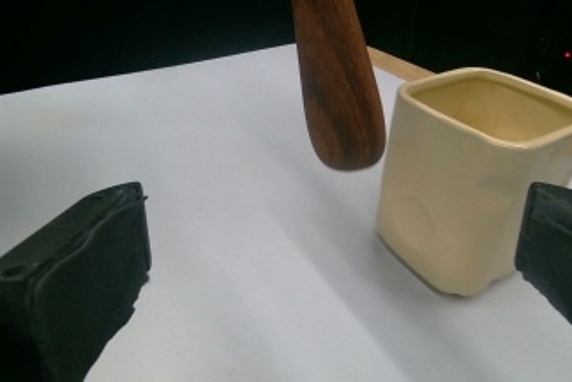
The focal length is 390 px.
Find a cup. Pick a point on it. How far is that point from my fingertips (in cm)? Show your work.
Where the fingertips would meet: pixel (329, 192), depth ~ 11.2 cm
Cup: pixel (479, 177), depth ~ 17.8 cm
Forward = object depth - fingertip depth = 17.8 - 11.2 = 6.6 cm
Right of the fingertips ~ 7.5 cm
Down from the fingertips ~ -0.3 cm
Distance = sqrt(forward**2 + right**2 + down**2) = sqrt(6.6**2 + 7.5**2 + (-0.3)**2) = 10.0 cm
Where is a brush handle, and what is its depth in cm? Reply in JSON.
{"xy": [332, 64], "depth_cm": 13.6}
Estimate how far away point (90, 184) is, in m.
0.319
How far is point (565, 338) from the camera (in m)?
0.210
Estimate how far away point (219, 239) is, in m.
0.269
